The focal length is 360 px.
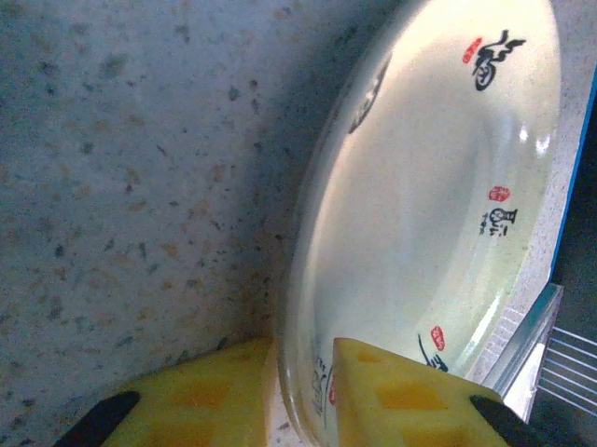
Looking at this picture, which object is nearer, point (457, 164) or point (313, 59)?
point (313, 59)

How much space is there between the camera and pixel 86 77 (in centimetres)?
5.0

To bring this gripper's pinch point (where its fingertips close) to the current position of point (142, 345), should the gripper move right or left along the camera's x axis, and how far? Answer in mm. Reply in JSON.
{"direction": "left", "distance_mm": 31}

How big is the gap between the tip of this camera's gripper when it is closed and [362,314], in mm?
30

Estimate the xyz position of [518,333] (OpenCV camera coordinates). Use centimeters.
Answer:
(20.5, 10.4, 33.5)

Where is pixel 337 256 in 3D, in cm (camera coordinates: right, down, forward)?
(1.0, 0.9, 9.7)

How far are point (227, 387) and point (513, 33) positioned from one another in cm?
11.9

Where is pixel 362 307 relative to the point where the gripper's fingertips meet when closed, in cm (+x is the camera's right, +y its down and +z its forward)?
(1.9, -0.7, 2.2)

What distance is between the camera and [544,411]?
1.575 ft

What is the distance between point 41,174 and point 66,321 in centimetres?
2.4

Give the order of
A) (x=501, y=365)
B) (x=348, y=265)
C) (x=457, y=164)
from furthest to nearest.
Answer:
1. (x=501, y=365)
2. (x=457, y=164)
3. (x=348, y=265)

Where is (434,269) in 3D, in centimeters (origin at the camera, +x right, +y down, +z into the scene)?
(5.4, 1.9, 14.4)

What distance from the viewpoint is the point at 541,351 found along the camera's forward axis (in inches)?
16.32

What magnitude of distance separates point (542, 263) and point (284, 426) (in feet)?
0.91

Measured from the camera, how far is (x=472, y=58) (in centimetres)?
10.5

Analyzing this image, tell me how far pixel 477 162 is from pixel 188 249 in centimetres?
11.9

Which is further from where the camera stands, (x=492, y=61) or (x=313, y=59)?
(x=492, y=61)

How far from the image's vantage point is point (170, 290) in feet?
0.23

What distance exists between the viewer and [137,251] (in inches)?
2.46

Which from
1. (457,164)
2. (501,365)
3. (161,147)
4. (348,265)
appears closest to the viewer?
(161,147)

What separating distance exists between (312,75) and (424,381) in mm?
65

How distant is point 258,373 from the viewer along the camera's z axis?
0.07m

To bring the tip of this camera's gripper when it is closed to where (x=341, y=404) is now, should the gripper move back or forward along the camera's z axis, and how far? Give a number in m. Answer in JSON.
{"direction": "back", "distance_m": 0.025}

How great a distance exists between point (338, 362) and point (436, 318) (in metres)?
0.09

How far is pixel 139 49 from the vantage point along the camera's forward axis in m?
0.05

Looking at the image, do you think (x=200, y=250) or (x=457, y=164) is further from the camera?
(x=457, y=164)

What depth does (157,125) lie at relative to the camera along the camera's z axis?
0.193 ft
